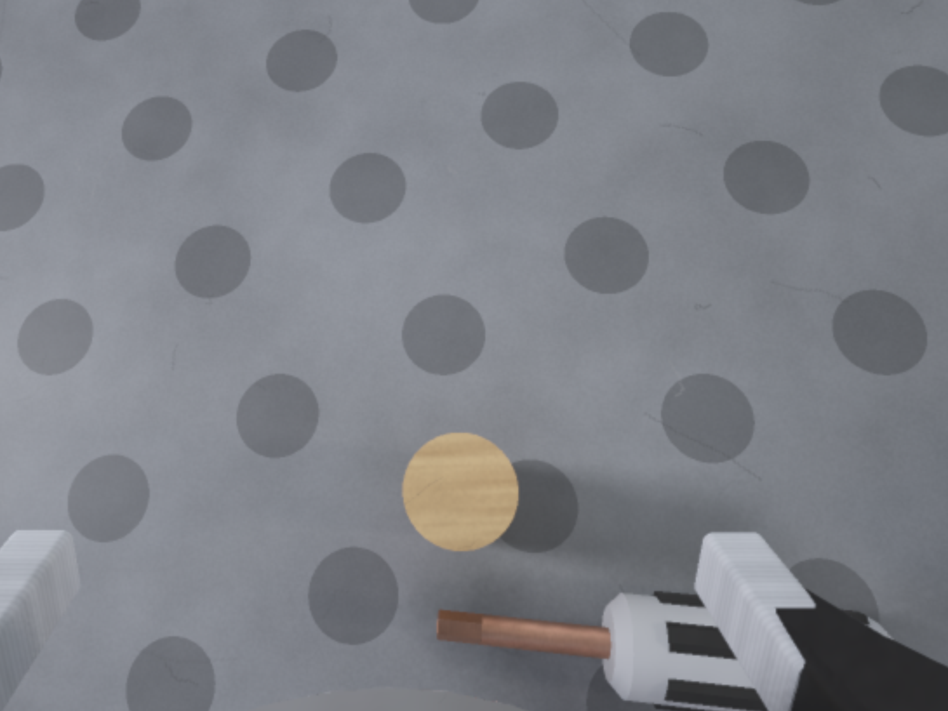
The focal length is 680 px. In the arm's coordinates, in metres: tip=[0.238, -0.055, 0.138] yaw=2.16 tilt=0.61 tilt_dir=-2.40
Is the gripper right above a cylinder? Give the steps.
Cylinder: at (460, 491)
Going straight down, the gripper lands at: (414, 545)
Gap right in the image ≈ 0.011 m
Gap up in the image ≈ 0.012 m
Image right, in the arm's axes = (cos(yaw), sin(yaw)) = (cos(2.16), sin(2.16)) = (-0.556, 0.831)
Image up, in the arm's axes = (-sin(yaw), cos(yaw)) = (-0.831, -0.556)
Move = gap right · image right + gap up · image up = 0.011 · (-0.556, 0.831) + 0.012 · (-0.831, -0.556) = (-0.016, 0.002) m
Target = tip + move = (0.238, -0.055) + (-0.016, 0.002) = (0.222, -0.053) m
Distance to move = √((-0.016)² + 0.002²) = 0.016 m
Lined up (within 0.02 m)? 0.016 < 0.02, so yes
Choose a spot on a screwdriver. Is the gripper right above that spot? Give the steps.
Screwdriver: at (639, 651)
Going straight down, the gripper lands at: (414, 545)
Gap right in the image ≈ 0.047 m
Gap up in the image ≈ -0.019 m
Image right, in the arm's axes = (cos(yaw), sin(yaw)) = (cos(2.16), sin(2.16)) = (-0.556, 0.831)
Image up, in the arm's axes = (-sin(yaw), cos(yaw)) = (-0.831, -0.556)
Move = gap right · image right + gap up · image up = 0.047 · (-0.556, 0.831) + (-0.019) · (-0.831, -0.556) = (-0.010, 0.050) m
Target = tip + move = (0.238, -0.055) + (-0.010, 0.050) = (0.228, -0.005) m
Distance to move = √((-0.010)² + 0.050²) = 0.051 m
Lined up (within 0.02 m)? 0.051 ≥ 0.02, so no
